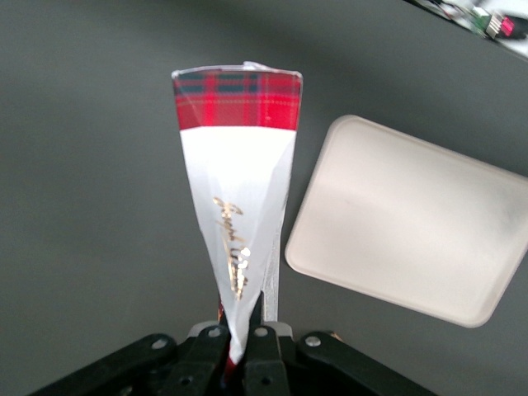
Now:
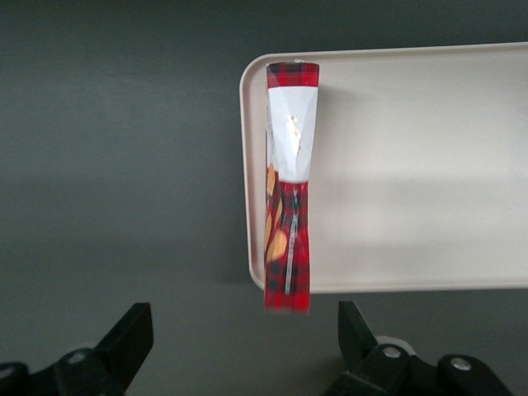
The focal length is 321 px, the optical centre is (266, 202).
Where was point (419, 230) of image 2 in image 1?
[402, 261]
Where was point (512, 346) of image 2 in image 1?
[428, 354]
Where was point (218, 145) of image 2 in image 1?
[300, 159]
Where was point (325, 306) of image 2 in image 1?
[324, 290]
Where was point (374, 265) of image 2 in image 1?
[366, 273]
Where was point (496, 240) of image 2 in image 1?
[444, 283]
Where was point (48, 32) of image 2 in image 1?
[222, 44]
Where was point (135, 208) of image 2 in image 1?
hidden
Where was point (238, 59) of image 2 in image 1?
[337, 112]
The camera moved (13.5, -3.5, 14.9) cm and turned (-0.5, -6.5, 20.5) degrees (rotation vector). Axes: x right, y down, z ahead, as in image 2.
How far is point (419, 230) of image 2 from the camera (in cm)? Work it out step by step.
Same point in image 1: (402, 261)
Lens distortion: small
Without the rotation = (402, 261) rotated by (0.5, 6.5, -20.5) degrees = (459, 201)
Disparity in x = 459 - 419 = 40 px
Pixels from centre = 459 - 266 = 193 px
Depth = (focal length * move right - pixels from centre * move ahead) / disparity = (321 * 13.5 - 193 * 14.9) / 40 = (4333.5 - 2875.7) / 40 = 1457.8 / 40 = 36.4 cm
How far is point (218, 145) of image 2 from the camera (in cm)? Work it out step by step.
Same point in image 1: (300, 159)
Lens distortion: small
Without the rotation = (300, 159) rotated by (0.5, 6.5, -20.5) degrees = (319, 140)
Disparity in x = 319 - 218 = 101 px
Pixels from centre = 319 - 266 = 53 px
Depth = (focal length * move right - pixels from centre * move ahead) / disparity = (321 * 13.5 - 53 * 14.9) / 101 = (4333.5 - 789.7) / 101 = 3543.8 / 101 = 35.1 cm
